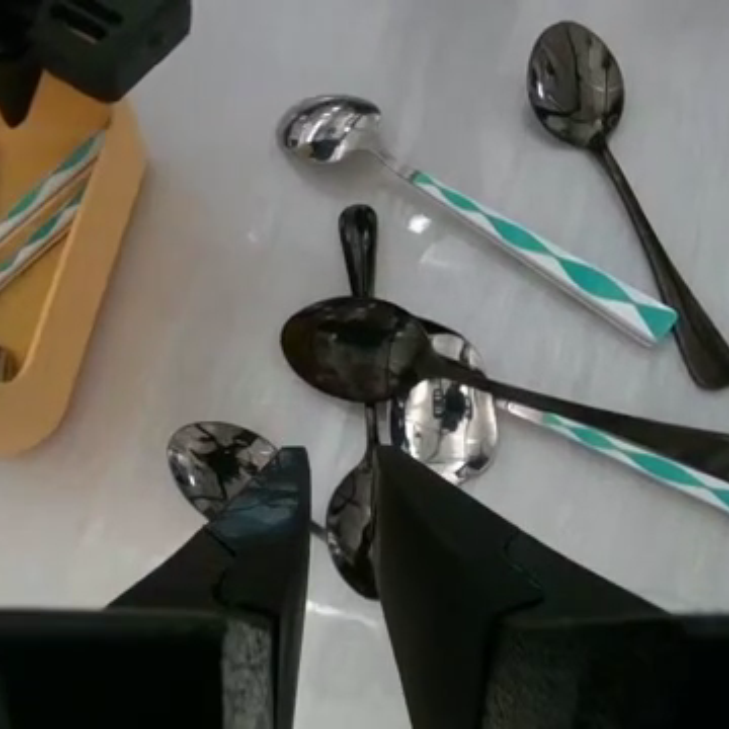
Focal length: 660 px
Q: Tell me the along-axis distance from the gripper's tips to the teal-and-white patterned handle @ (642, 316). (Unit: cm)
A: 15.7 centimetres
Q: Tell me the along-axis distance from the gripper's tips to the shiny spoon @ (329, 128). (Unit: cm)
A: 24.7 centimetres
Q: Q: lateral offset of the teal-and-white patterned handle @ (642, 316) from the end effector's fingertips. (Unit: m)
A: right 0.137 metres
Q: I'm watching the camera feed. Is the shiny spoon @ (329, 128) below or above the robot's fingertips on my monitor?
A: above
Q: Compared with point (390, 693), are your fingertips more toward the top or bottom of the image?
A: top
